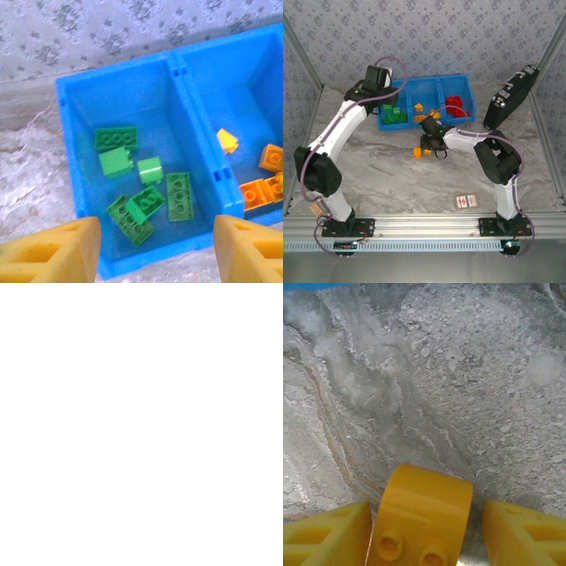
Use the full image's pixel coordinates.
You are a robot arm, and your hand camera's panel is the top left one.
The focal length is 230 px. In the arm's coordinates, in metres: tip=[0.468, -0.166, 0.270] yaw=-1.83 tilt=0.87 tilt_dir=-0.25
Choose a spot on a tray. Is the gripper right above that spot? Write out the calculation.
Tray: at (121, 88)
Where the gripper would land: (158, 241)
Offset right in the image: about -0.050 m
Offset up in the image: about 0.196 m
Image right, in the arm's axes = (cos(yaw), sin(yaw)) = (cos(-1.83), sin(-1.83)) = (-0.256, -0.967)
Image up, in the arm's axes = (-sin(yaw), cos(yaw)) = (0.967, -0.256)
Move = offset right * image right + offset up * image up = -0.050 * (-0.256, -0.967) + 0.196 * (0.967, -0.256) = (0.202, -0.002) m
Goal = tip + move = (0.468, -0.166) + (0.202, -0.002) = (0.670, -0.168) m
Distance to move = sqrt(0.202^2 + (-0.002)^2) = 0.202 m
Lined up (within 0.02 m)? 0.202 >= 0.02, so no
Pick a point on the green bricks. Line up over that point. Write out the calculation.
Green bricks: at (117, 161)
Where the gripper would land: (158, 241)
Offset right in the image: about -0.057 m
Offset up in the image: about 0.103 m
Image right, in the arm's axes = (cos(yaw), sin(yaw)) = (cos(-1.83), sin(-1.83)) = (-0.256, -0.967)
Image up, in the arm's axes = (-sin(yaw), cos(yaw)) = (0.967, -0.256)
Move = offset right * image right + offset up * image up = -0.057 * (-0.256, -0.967) + 0.103 * (0.967, -0.256) = (0.114, 0.029) m
Goal = tip + move = (0.468, -0.166) + (0.114, 0.029) = (0.582, -0.137) m
Distance to move = sqrt(0.114^2 + 0.029^2) = 0.118 m
Lined up before the move (within 0.02 m)? 0.118 >= 0.02, so no
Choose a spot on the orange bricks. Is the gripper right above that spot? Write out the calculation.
Orange bricks: at (274, 157)
Where the gripper would land: (158, 241)
Offset right in the image: about 0.170 m
Offset up in the image: about 0.111 m
Image right, in the arm's axes = (cos(yaw), sin(yaw)) = (cos(-1.83), sin(-1.83)) = (-0.256, -0.967)
Image up, in the arm's axes = (-sin(yaw), cos(yaw)) = (0.967, -0.256)
Move = offset right * image right + offset up * image up = 0.170 * (-0.256, -0.967) + 0.111 * (0.967, -0.256) = (0.064, -0.193) m
Goal = tip + move = (0.468, -0.166) + (0.064, -0.193) = (0.532, -0.359) m
Distance to move = sqrt(0.064^2 + (-0.193)^2) = 0.203 m
Lined up (within 0.02 m)? 0.203 >= 0.02, so no
